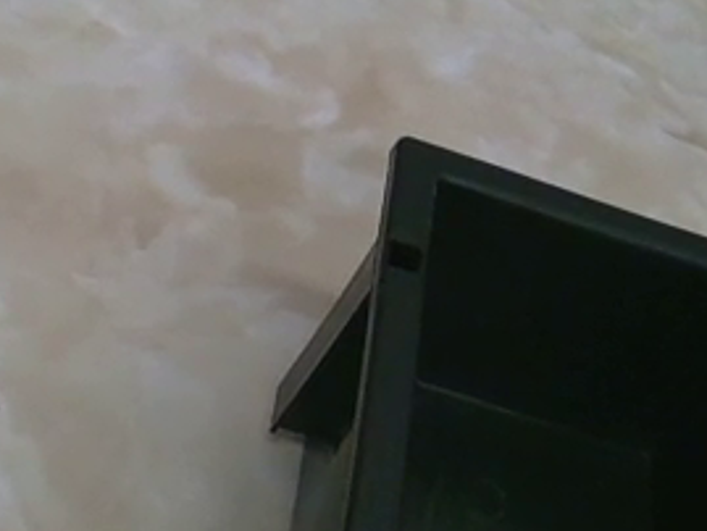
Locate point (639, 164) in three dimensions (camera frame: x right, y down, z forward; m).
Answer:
(0.098, -0.035, 0.390)

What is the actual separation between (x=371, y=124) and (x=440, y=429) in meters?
0.113

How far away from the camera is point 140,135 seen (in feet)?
1.039

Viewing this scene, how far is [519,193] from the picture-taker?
0.239 m

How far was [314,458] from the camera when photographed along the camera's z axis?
26.8 cm

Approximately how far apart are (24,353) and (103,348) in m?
0.021

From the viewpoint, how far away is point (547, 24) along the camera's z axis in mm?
419

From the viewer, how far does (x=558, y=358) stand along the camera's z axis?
0.281 meters

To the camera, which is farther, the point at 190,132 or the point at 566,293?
the point at 190,132

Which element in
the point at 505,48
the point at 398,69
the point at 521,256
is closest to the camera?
the point at 521,256

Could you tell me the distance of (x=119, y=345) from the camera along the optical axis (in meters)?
0.272

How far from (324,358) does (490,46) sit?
0.194 m

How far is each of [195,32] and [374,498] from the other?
21.7cm

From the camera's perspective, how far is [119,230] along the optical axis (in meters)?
0.293

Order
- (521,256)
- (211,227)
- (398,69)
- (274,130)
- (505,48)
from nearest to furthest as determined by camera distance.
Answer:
(521,256)
(211,227)
(274,130)
(398,69)
(505,48)

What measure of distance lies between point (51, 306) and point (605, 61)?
24.4 centimetres

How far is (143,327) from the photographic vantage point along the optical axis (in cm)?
27.8

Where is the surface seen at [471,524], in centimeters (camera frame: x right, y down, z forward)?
(3.0, 6.7, 27.7)

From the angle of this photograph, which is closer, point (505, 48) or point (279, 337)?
point (279, 337)

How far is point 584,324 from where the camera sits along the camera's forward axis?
0.270m

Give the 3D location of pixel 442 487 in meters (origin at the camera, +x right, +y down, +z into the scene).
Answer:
(0.023, 0.059, 0.280)

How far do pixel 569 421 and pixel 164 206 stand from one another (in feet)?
0.429
